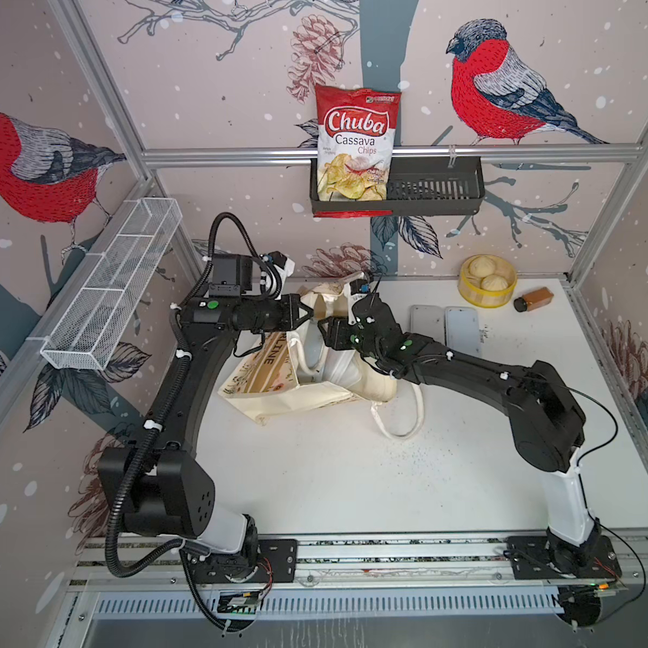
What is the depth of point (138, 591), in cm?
72.2
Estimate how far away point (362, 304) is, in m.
0.723
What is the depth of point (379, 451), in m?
0.885
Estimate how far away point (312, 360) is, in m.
0.884
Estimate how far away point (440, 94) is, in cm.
88.3
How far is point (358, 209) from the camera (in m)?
0.924
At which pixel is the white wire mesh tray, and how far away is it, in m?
(86, 336), 0.708 m
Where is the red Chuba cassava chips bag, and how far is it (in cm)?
(358, 127), 84.5 cm
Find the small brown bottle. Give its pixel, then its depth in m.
(542, 297), 1.147 m
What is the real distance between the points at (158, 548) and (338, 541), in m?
0.411
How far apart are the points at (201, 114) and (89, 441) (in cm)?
75.0
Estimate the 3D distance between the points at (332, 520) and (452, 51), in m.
0.997
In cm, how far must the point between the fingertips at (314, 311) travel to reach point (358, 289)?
10.1
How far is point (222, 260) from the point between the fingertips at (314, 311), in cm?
23.1
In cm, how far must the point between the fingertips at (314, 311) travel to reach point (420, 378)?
26.5
